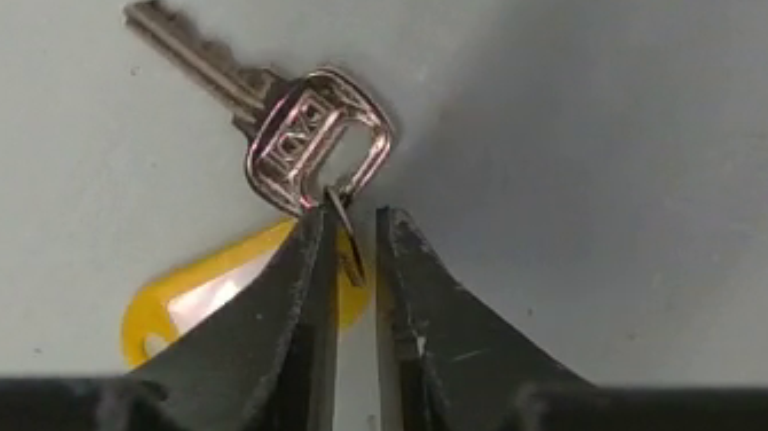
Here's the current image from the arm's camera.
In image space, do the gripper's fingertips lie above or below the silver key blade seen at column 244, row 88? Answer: The gripper's fingertips appear below the silver key blade seen at column 244, row 88 in the shot.
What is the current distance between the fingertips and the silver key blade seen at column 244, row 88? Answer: Around 3.2 cm, I'd say.
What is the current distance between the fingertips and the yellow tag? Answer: Around 3.8 cm, I'd say.
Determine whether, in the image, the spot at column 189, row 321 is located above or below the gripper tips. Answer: The spot at column 189, row 321 appears below the gripper tips in the image.
